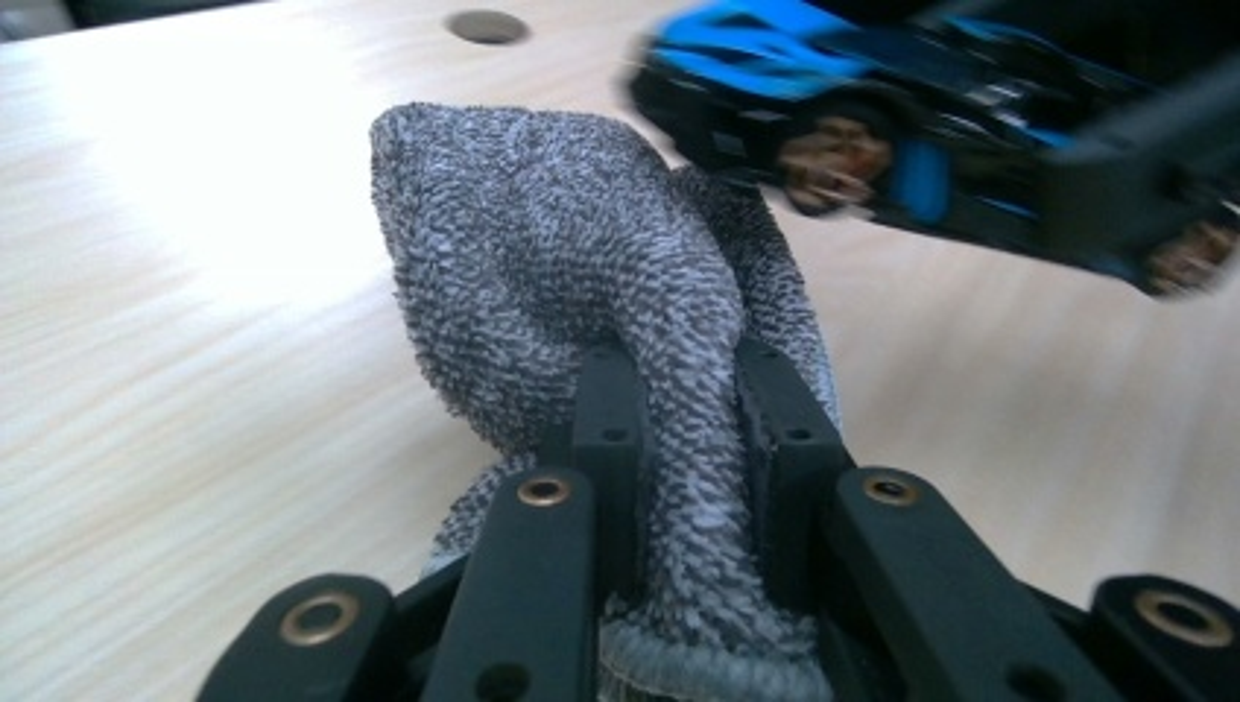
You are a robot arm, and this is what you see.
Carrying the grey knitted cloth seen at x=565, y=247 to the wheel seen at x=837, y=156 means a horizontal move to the right in the frame.
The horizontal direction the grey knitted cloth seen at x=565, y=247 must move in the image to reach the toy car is right.
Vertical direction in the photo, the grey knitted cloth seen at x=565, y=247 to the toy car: up.
